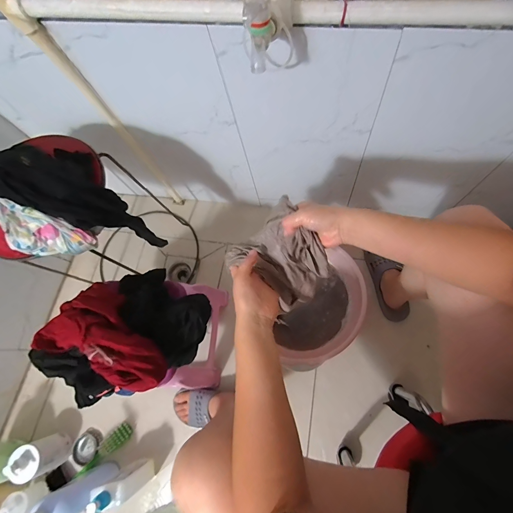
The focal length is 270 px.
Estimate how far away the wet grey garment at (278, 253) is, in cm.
47.7
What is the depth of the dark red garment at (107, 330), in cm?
47.0
